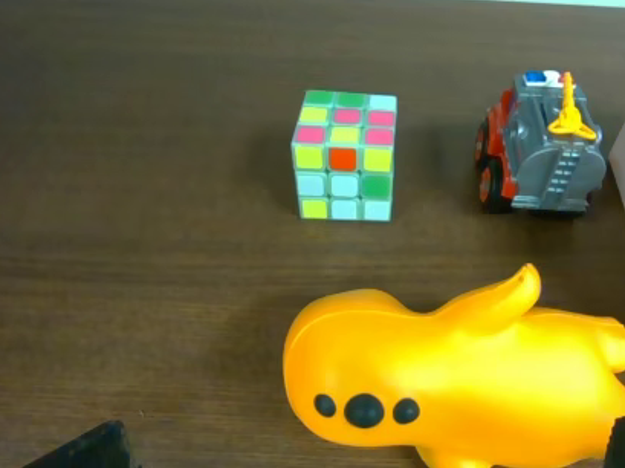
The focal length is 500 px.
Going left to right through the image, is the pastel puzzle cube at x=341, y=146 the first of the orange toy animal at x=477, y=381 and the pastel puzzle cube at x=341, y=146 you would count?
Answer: yes
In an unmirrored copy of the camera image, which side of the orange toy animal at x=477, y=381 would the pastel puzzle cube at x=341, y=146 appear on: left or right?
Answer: left
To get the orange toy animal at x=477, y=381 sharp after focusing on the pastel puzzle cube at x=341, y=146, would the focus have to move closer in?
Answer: yes
